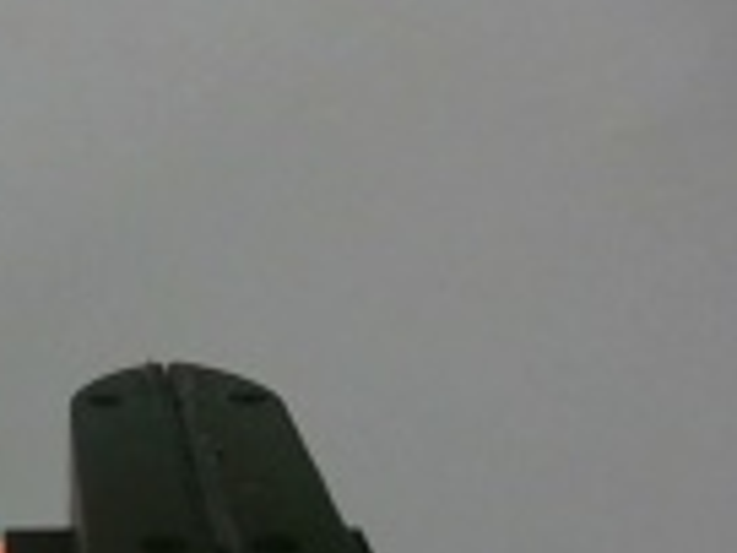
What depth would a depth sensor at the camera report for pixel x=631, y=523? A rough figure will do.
20cm

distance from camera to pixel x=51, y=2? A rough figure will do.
27cm

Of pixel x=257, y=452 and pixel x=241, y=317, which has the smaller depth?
pixel x=257, y=452

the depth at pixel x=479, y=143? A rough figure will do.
26cm

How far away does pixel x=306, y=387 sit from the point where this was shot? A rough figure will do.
21cm

